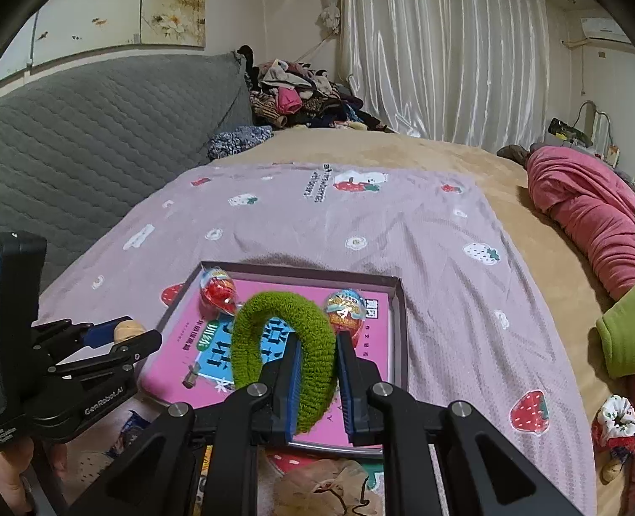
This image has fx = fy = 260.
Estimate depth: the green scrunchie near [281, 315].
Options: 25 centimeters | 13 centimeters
13 centimeters
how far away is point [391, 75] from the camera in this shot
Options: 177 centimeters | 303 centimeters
177 centimeters
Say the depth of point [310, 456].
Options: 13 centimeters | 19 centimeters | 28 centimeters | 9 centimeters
19 centimeters
